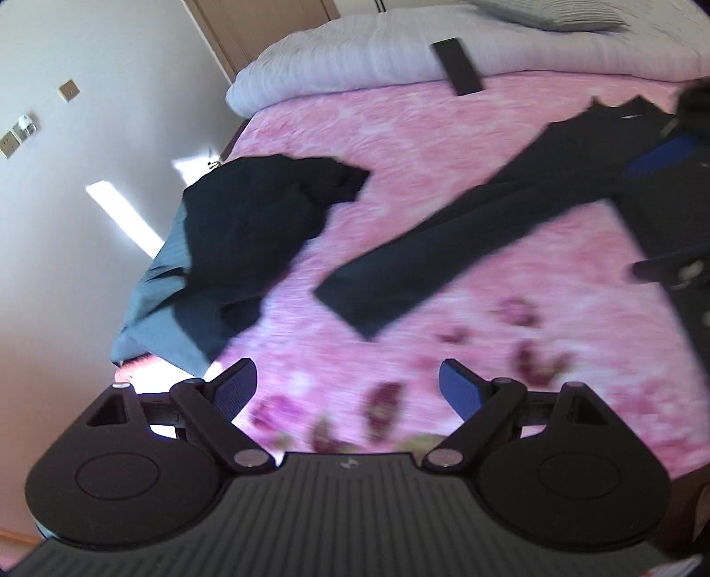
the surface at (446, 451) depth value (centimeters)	6.5
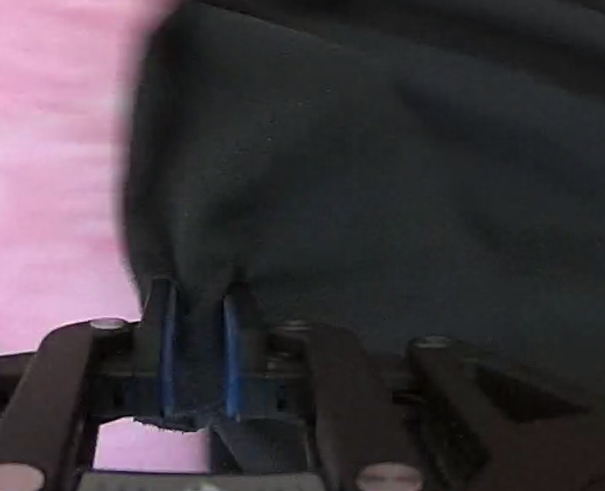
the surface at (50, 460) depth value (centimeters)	6.6
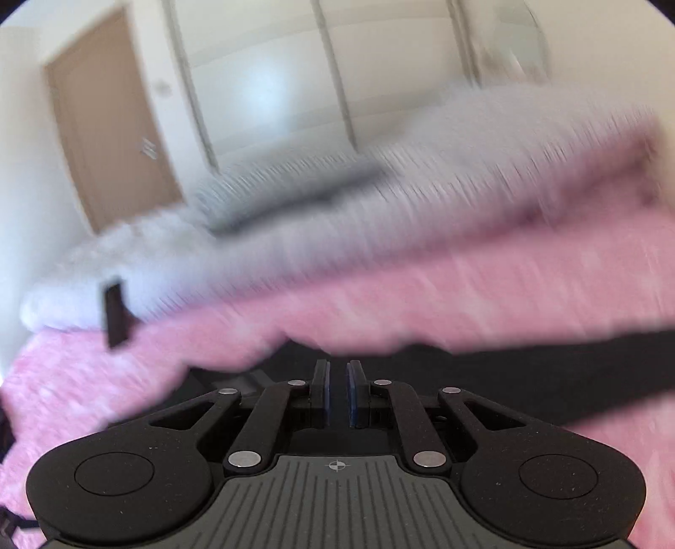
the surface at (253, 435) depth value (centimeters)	6.5
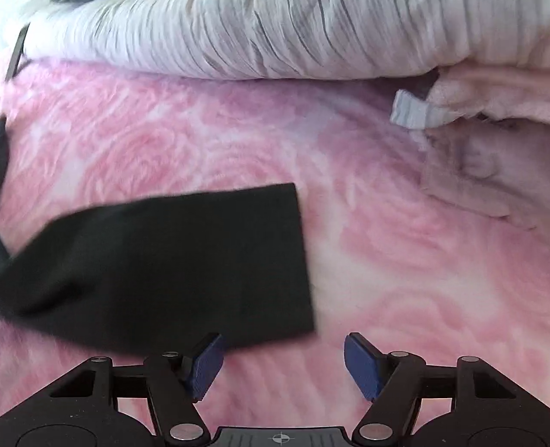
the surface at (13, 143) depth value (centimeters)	36.4
